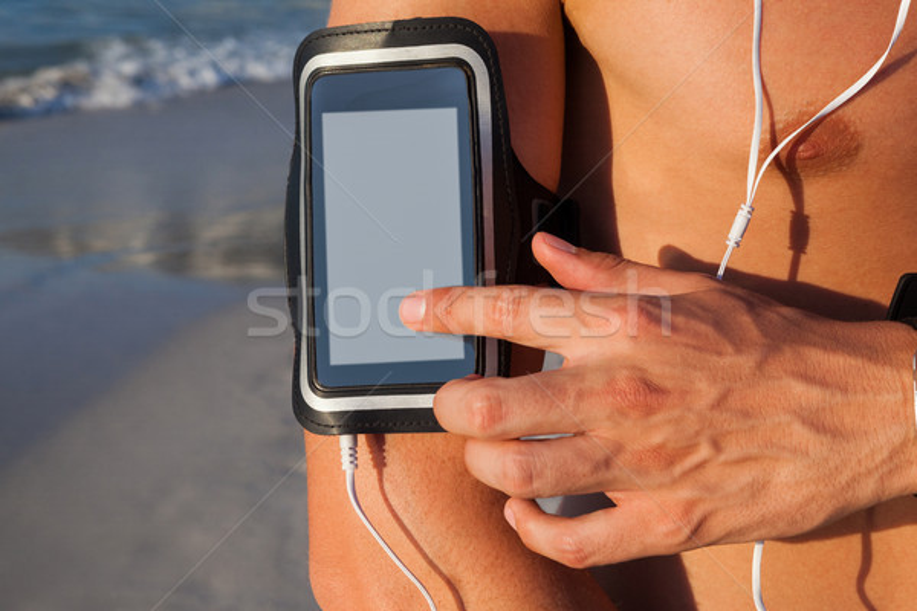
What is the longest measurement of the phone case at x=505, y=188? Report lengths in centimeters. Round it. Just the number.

16

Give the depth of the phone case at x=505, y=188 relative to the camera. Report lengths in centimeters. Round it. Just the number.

44

